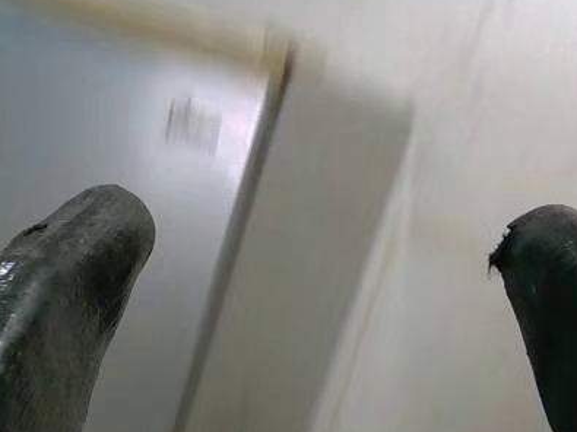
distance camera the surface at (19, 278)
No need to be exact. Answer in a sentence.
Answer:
The surface at (19, 278) is at a depth of 68 mm.
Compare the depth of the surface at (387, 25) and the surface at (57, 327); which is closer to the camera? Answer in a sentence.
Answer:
Between the surface at (57, 327) and the surface at (387, 25), the nearer to the camera turns out to be the surface at (57, 327).
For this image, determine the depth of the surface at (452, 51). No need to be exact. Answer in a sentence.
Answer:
From the lens, the surface at (452, 51) is about 798 mm away.
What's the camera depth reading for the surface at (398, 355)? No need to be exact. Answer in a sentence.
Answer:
In camera coordinates, the surface at (398, 355) has a depth of 865 mm.
